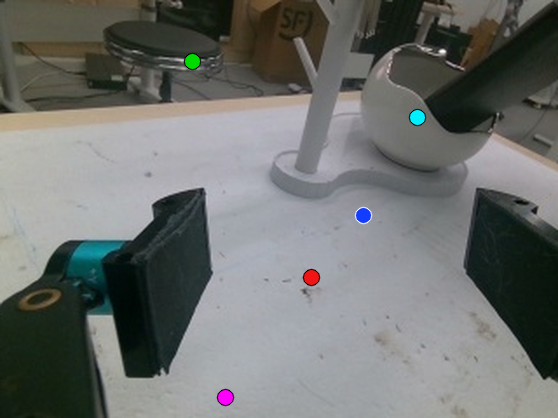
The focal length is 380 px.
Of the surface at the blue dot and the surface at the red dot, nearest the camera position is the surface at the red dot.
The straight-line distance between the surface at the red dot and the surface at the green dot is 965 mm.
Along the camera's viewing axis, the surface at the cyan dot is 325 mm out.
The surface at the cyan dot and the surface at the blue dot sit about 101 mm from each other.
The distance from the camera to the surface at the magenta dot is 169 mm.
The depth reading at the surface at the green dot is 1056 mm.
